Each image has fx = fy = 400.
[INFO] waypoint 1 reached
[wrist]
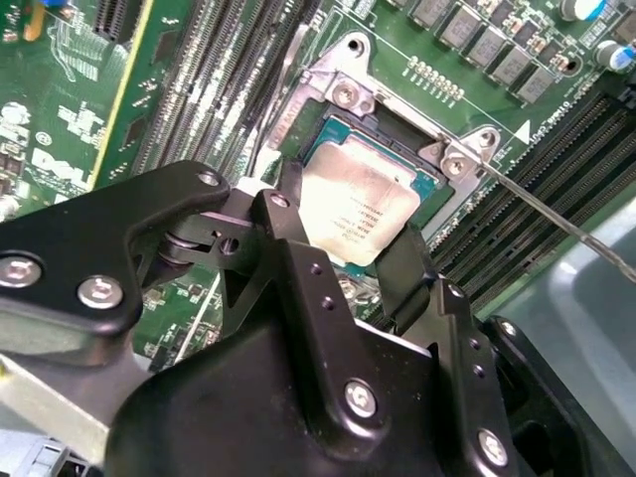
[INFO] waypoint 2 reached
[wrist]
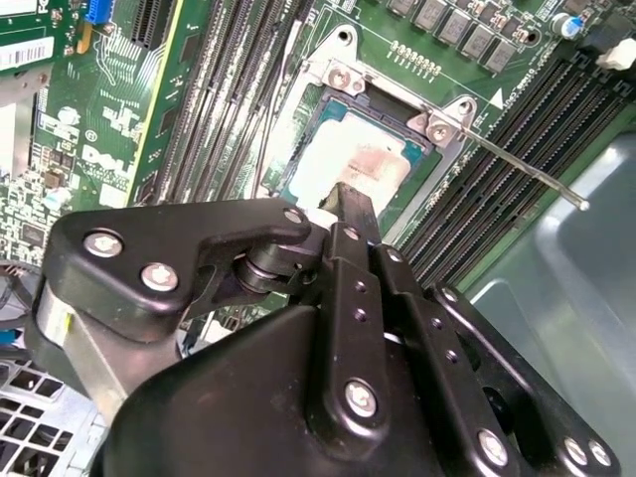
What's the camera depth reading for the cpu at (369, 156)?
167mm
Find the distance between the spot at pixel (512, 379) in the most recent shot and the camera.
100mm
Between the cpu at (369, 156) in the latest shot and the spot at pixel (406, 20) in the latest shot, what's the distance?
53mm
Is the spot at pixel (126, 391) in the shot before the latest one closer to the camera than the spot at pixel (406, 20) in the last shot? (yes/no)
Yes
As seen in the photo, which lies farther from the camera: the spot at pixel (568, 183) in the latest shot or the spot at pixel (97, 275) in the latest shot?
The spot at pixel (568, 183) in the latest shot
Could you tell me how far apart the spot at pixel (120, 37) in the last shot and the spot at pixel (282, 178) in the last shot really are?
86mm
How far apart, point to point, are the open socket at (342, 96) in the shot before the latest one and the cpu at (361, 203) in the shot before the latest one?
40mm
